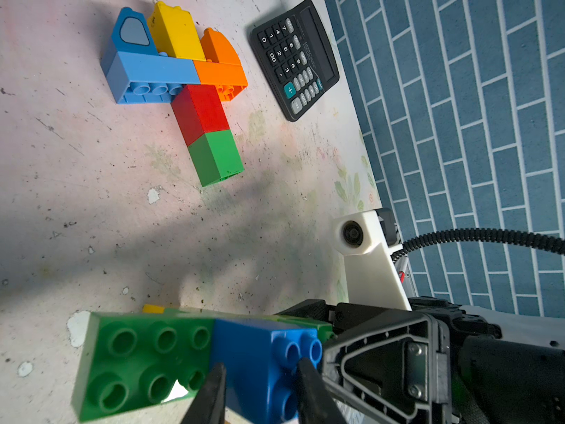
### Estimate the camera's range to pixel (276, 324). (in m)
0.101 meters or so.

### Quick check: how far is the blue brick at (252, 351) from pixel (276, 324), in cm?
1.6 centimeters or so.

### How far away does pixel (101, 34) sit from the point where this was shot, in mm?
Pixel (101, 34) sits about 181 millimeters away.

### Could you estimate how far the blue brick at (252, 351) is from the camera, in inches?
It's about 3.5 inches away.

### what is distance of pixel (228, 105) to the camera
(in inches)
Estimated at 10.8 inches.

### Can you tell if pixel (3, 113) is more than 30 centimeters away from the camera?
Nope

